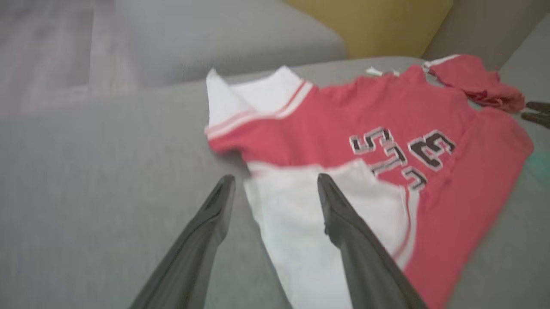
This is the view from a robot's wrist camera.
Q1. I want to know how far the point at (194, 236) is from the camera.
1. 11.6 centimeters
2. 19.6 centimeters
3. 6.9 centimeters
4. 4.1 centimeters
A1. 3. 6.9 centimeters

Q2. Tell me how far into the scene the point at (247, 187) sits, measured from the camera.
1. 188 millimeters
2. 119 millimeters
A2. 1. 188 millimeters

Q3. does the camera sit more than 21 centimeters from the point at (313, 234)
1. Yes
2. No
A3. 2. No

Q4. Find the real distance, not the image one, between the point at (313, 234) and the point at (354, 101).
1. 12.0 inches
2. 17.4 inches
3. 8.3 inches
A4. 3. 8.3 inches

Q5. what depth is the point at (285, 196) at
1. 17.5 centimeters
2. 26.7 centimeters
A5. 1. 17.5 centimeters

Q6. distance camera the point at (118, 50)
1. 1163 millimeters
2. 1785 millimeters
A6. 1. 1163 millimeters

